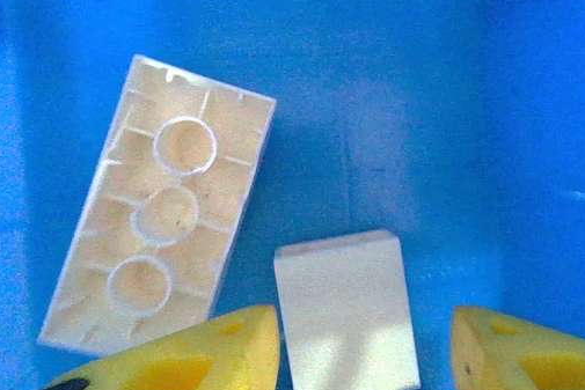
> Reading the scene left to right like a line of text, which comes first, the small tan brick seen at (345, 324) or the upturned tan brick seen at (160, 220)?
The upturned tan brick.
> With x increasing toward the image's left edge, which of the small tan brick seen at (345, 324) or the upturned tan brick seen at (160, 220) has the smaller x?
The small tan brick.
